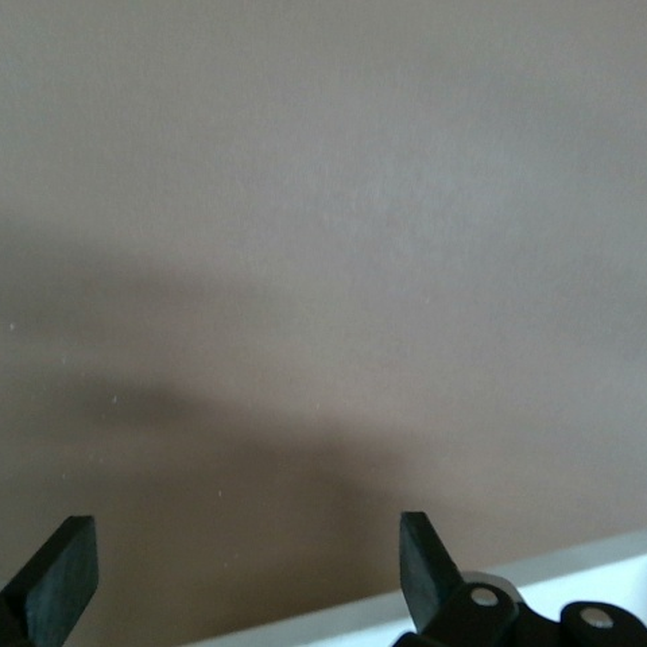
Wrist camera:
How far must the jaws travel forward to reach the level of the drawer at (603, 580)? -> 75 millimetres
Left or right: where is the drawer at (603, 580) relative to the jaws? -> right
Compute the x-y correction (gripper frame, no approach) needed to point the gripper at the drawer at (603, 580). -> 161 millimetres right, 63 millimetres down
